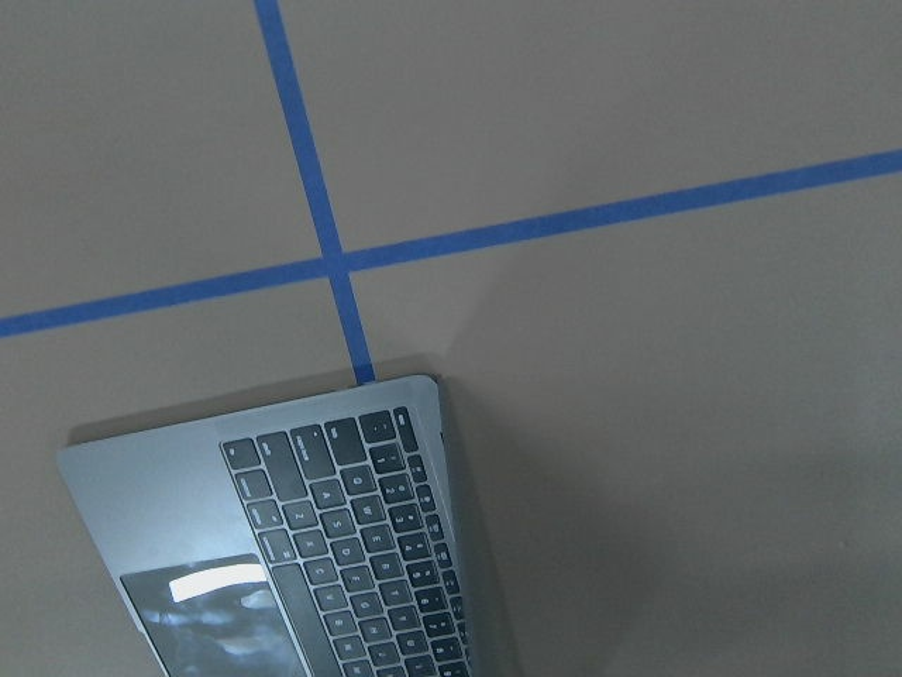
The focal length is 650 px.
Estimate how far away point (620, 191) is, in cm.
30.0
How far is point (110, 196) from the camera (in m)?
0.307
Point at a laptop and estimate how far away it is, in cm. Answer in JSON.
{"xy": [276, 539], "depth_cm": 35.8}
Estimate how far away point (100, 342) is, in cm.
33.3
